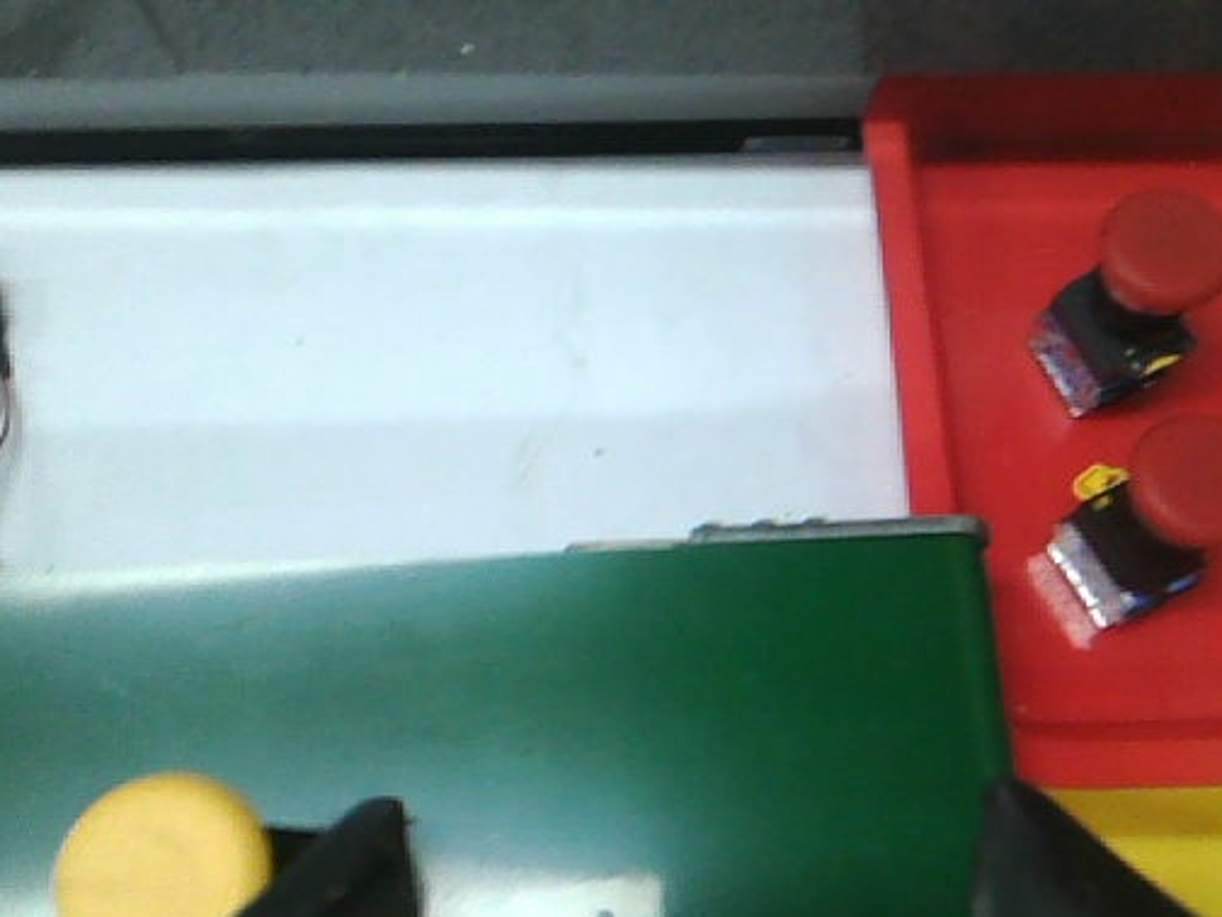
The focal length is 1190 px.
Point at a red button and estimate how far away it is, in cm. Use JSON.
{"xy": [1169, 253], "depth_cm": 33.4}
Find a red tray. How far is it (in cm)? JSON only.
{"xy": [1218, 690], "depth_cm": 36.8}
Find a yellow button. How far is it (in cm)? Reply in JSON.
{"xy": [168, 855], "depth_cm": 23.4}
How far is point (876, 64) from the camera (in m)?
0.380
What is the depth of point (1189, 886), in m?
0.350
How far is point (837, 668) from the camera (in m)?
0.302
